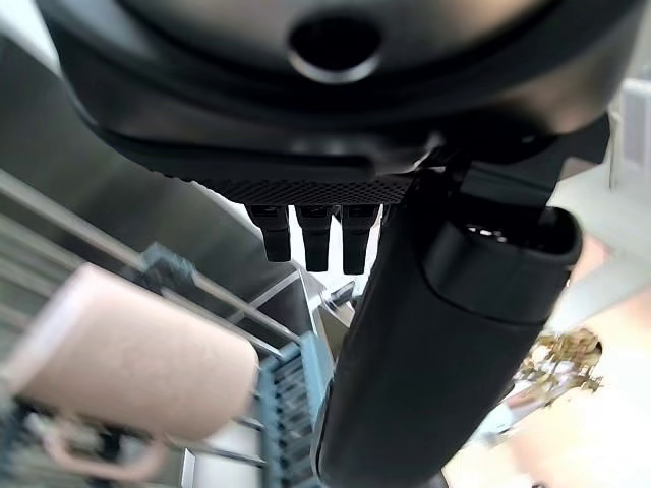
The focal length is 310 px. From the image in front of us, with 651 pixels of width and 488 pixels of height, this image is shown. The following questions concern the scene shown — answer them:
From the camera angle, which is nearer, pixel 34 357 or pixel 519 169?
pixel 519 169

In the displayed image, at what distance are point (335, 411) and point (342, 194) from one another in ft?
0.20

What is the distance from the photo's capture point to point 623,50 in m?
0.04

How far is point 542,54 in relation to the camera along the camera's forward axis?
1.65 inches

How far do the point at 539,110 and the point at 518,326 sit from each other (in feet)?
0.13

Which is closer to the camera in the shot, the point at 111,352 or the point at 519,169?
the point at 519,169

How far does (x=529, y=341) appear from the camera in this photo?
6.3cm

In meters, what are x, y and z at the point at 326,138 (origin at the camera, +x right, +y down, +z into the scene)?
(-0.002, -0.020, 0.052)

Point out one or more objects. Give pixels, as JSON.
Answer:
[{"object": "mug", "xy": [122, 357]}]

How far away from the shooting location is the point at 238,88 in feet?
0.15

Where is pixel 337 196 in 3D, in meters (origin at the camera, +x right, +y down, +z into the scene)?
(-0.001, -0.015, 0.078)

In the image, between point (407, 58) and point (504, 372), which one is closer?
point (407, 58)

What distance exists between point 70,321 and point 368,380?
159 millimetres

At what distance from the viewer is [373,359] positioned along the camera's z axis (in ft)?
0.24

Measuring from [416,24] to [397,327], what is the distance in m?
0.05

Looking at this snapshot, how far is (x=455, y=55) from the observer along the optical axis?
4.5 cm

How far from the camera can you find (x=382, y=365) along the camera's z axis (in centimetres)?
7.3

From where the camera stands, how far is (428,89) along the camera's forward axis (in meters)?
0.05
